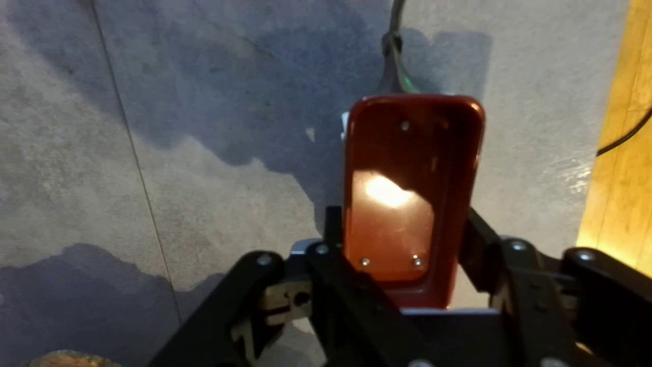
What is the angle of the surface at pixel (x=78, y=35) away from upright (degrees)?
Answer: 90
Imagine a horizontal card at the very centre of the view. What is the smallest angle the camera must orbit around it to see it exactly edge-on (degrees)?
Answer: 68
